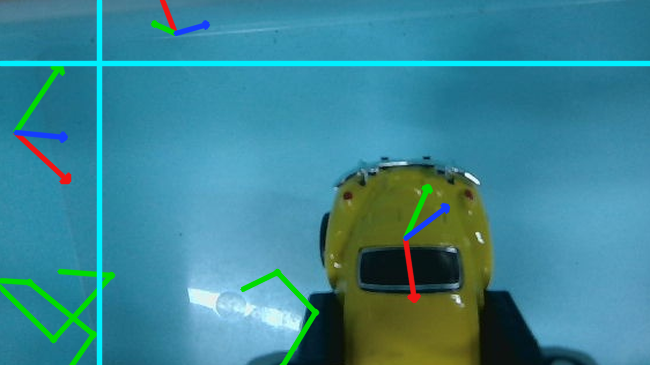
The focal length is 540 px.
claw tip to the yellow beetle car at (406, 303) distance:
0.03 m
